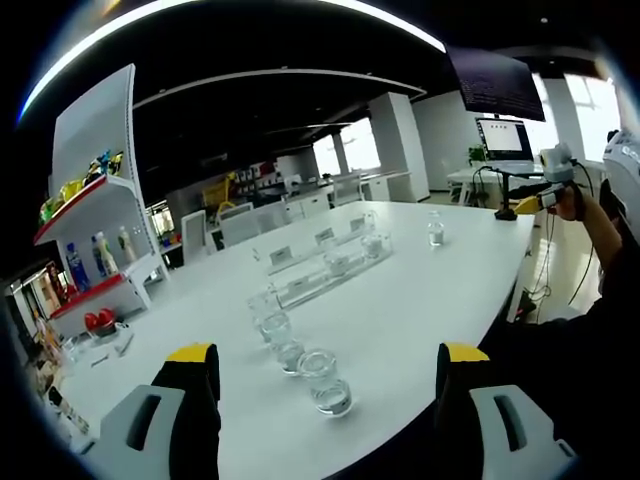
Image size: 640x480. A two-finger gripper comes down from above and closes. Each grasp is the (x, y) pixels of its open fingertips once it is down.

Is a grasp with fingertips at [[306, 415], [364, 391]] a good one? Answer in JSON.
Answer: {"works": false, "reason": "misses"}

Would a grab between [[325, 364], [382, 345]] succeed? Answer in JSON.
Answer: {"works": false, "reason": "finger_hits_object"}

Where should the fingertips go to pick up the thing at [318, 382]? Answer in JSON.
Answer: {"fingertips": [[297, 390], [350, 370]]}

